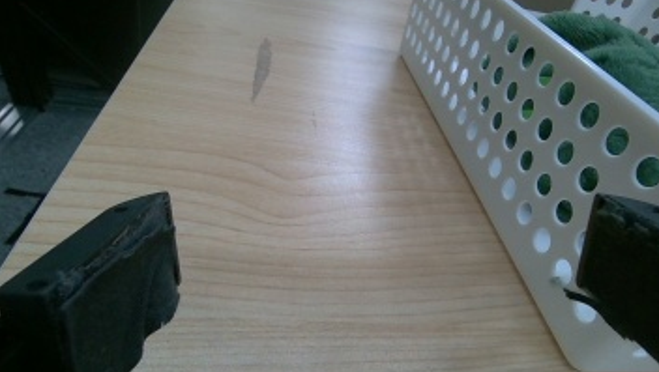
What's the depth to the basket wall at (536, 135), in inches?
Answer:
around 6.7 in
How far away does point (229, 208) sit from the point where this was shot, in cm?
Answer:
around 16.9 cm
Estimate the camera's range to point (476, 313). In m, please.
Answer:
around 0.154 m
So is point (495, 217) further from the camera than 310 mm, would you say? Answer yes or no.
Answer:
no
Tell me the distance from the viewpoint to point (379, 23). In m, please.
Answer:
around 0.387 m
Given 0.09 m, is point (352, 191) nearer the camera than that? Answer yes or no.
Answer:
no
